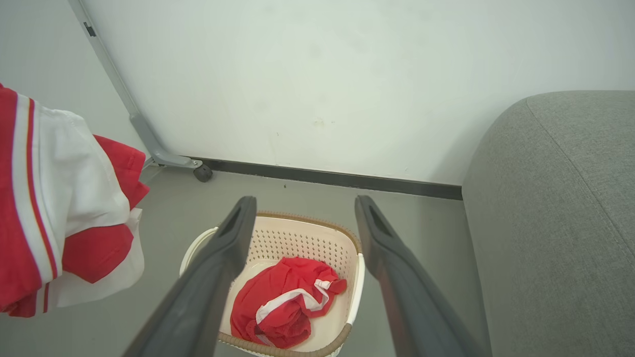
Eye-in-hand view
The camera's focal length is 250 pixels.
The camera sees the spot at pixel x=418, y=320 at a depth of 0.057 metres.
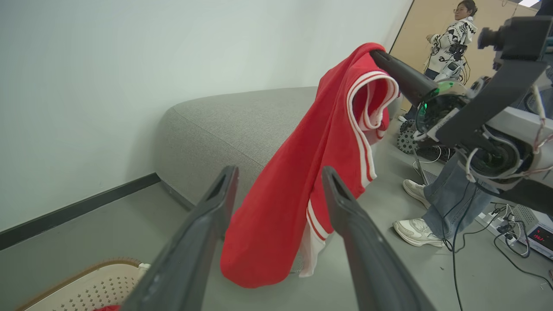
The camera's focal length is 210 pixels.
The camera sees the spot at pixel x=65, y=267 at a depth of 0.451 metres.
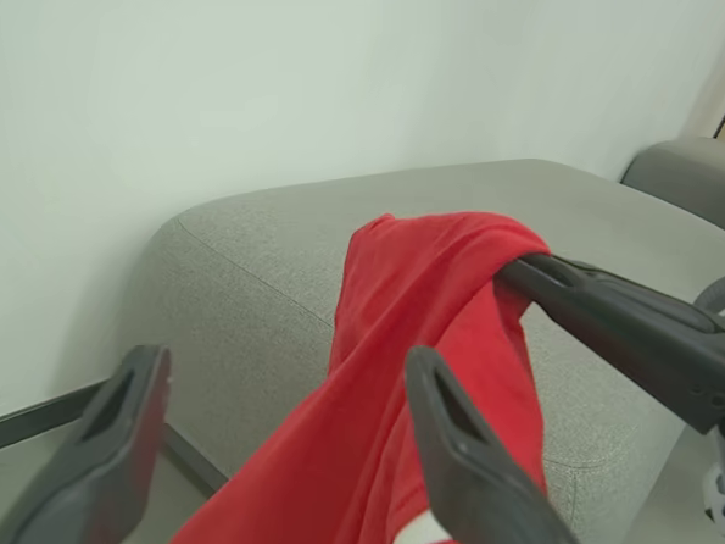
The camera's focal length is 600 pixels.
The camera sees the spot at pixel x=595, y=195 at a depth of 1.177 metres.
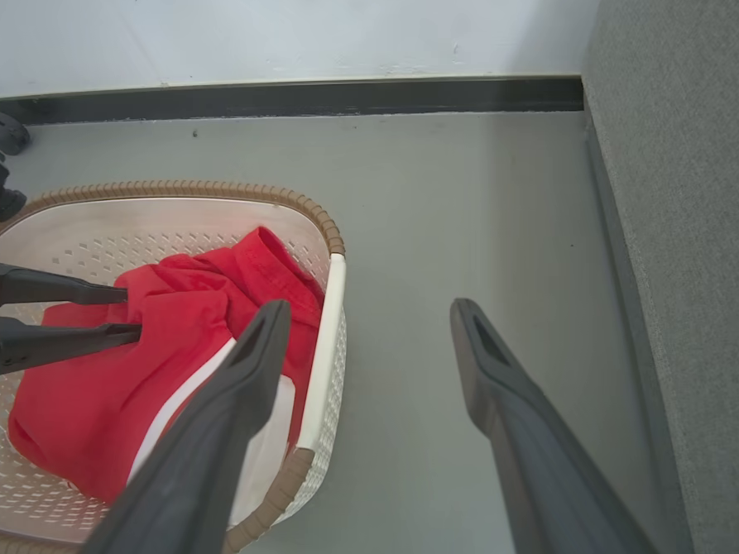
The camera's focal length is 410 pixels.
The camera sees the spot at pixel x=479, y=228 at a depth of 0.424 metres.
